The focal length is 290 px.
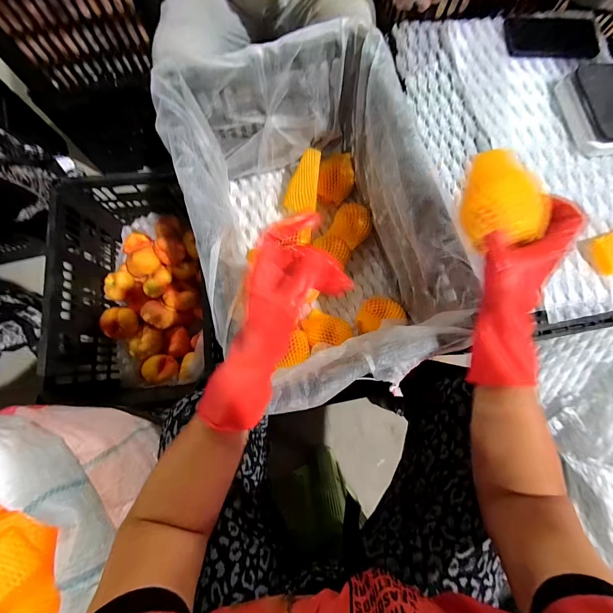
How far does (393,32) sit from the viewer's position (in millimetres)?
526

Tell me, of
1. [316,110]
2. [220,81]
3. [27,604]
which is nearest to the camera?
[27,604]

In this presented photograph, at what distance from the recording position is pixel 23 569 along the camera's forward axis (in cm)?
31.8

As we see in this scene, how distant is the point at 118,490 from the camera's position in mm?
369

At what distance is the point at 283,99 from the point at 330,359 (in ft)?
1.460

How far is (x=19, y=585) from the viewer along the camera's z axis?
31.4 cm

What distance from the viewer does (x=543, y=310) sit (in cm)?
42.5

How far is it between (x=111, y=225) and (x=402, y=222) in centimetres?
81.4

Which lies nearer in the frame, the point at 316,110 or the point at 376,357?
the point at 376,357

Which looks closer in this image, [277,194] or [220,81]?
[220,81]

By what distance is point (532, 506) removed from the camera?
0.274 metres

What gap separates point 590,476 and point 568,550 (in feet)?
2.316

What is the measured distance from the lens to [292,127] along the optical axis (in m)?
0.550

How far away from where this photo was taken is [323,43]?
0.443 metres

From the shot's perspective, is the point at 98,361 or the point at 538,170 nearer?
the point at 538,170

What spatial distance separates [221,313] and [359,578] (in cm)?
31.5

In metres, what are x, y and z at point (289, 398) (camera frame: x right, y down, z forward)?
(-0.020, 0.110, 0.345)

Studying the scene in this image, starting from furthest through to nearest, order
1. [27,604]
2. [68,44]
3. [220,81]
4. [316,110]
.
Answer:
1. [68,44]
2. [316,110]
3. [220,81]
4. [27,604]

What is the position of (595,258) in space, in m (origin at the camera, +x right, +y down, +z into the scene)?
(0.438, -0.072, 0.436)

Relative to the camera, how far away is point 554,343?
2.724 ft

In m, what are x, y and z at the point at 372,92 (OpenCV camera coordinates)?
(0.103, -0.334, 0.448)

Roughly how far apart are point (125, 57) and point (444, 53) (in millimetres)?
659

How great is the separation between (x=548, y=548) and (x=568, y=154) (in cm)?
56.4
